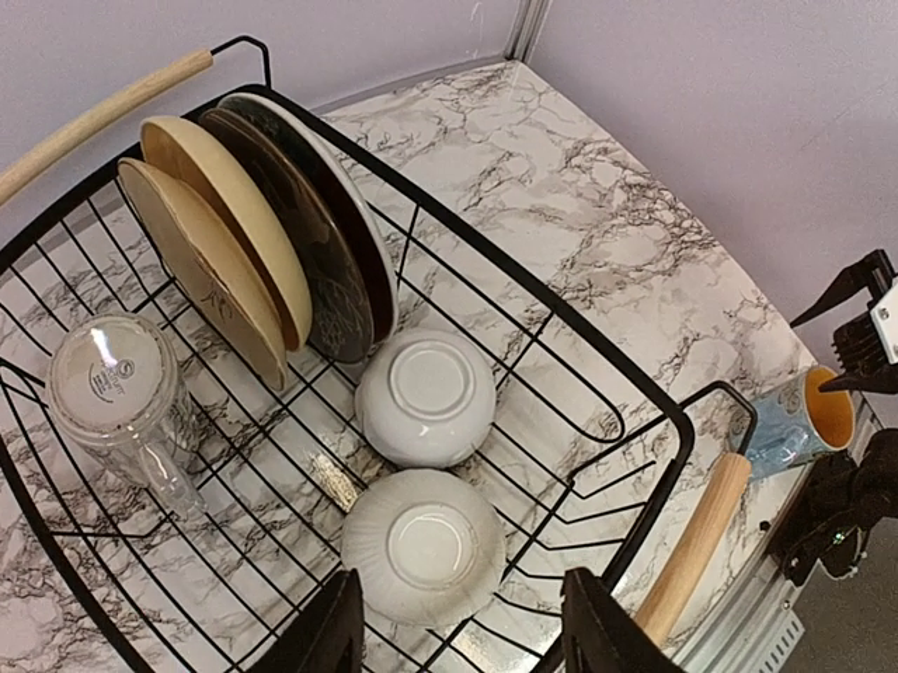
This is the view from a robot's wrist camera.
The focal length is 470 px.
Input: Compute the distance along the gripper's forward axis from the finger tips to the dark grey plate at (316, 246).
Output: Around 20.5 cm
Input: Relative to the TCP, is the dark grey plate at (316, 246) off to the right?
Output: No
